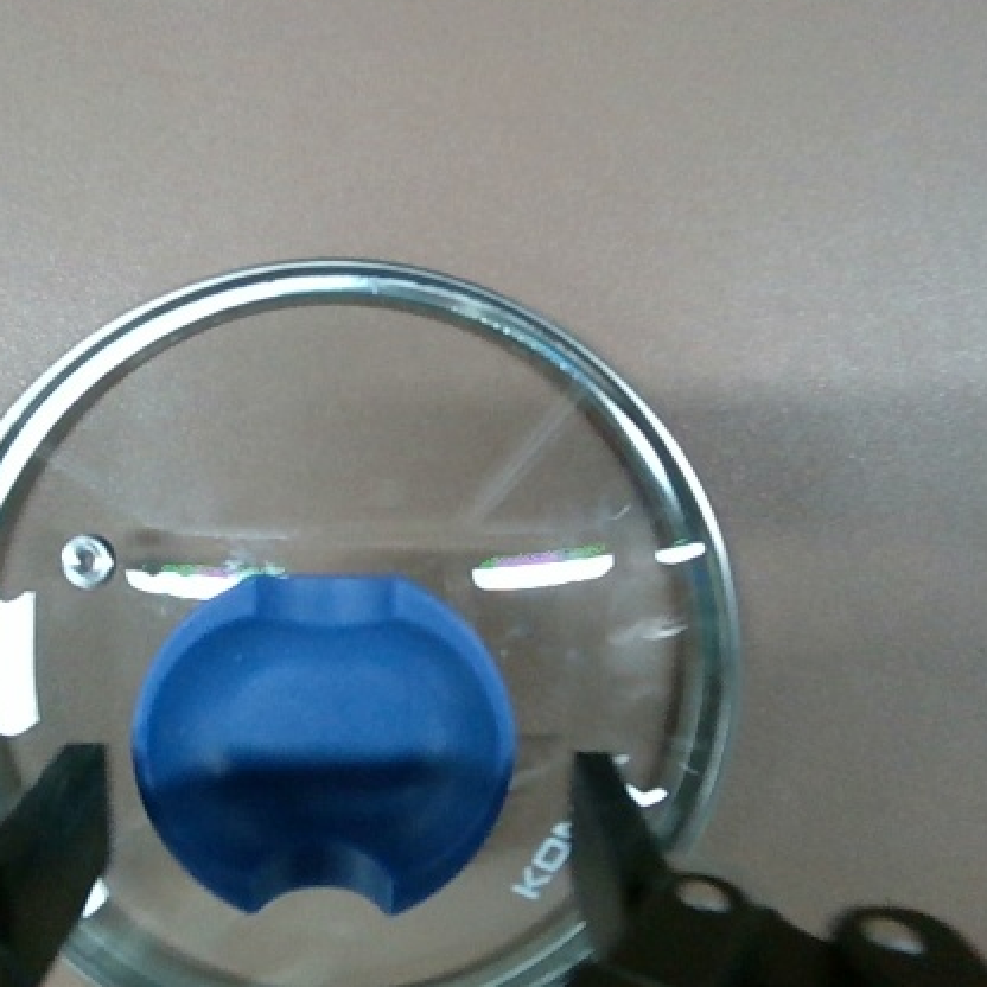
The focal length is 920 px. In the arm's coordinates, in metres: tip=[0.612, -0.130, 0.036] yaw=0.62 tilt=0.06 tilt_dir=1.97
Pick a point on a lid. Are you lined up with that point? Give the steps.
Lid: pixel (328, 535)
Going straight down, the gripper lands at: (338, 815)
Gap right in the image ≈ -0.003 m
Gap up in the image ≈ 0.047 m
Image right, in the arm's axes = (cos(yaw), sin(yaw)) = (cos(0.62), sin(0.62)) = (0.814, 0.581)
Image up, in the arm's axes = (-sin(yaw), cos(yaw)) = (-0.581, 0.814)
Move = gap right × image right + gap up × image up = -0.003 × (0.814, 0.581) + 0.047 × (-0.581, 0.814) = (-0.030, 0.037) m
Goal = tip + move = (0.612, -0.130) + (-0.030, 0.037) = (0.582, -0.093) m
Length of the move = √((-0.030)² + 0.037²) = 0.048 m
Lined up (within 0.02 m)? 0.048 ≥ 0.02, so no
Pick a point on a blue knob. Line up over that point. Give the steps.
Blue knob: pixel (323, 731)
Going straight down, the gripper lands at: (338, 815)
Gap right in the image ≈ -0.001 m
Gap up in the image ≈ 0.021 m
Image right, in the arm's axes = (cos(yaw), sin(yaw)) = (cos(0.62), sin(0.62)) = (0.814, 0.581)
Image up, in the arm's axes = (-sin(yaw), cos(yaw)) = (-0.581, 0.814)
Move = gap right × image right + gap up × image up = -0.001 × (0.814, 0.581) + 0.021 × (-0.581, 0.814) = (-0.013, 0.017) m
Goal = tip + move = (0.612, -0.130) + (-0.013, 0.017) = (0.599, -0.113) m
Length of the move = √((-0.013)² + 0.017²) = 0.021 m
Already lined up (within 0.02 m)? 0.021 ≥ 0.02, so no
